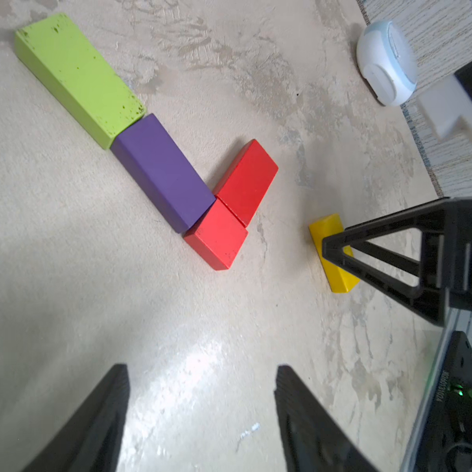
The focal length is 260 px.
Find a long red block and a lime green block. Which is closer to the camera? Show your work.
Long red block: pixel (242, 187), depth ≈ 18.0 cm
Lime green block: pixel (56, 51), depth ≈ 13.2 cm
Comparison: 13.2 < 18.0
Closer to the camera: lime green block
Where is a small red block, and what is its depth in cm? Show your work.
Position in the image: (216, 236)
Endpoints: (200, 256), (237, 219)
Size in the image = √((237 − 200)² + (256 − 219)²) = 52 px
Real size ≈ 3.2 cm
Depth = focal length × real size ÷ size in the image = 260 × 3.2 ÷ 52 = 16.0 cm
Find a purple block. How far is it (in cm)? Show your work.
Position in the image: (145, 150)
Endpoints: (143, 190), (185, 157)
Size in the image = √((185 − 143)² + (190 − 157)²) = 53 px
Real size ≈ 3.1 cm
Depth = focal length × real size ÷ size in the image = 260 × 3.1 ÷ 53 = 15.2 cm
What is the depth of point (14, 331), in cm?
11.0
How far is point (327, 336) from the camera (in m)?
0.217
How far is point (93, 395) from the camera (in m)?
0.075
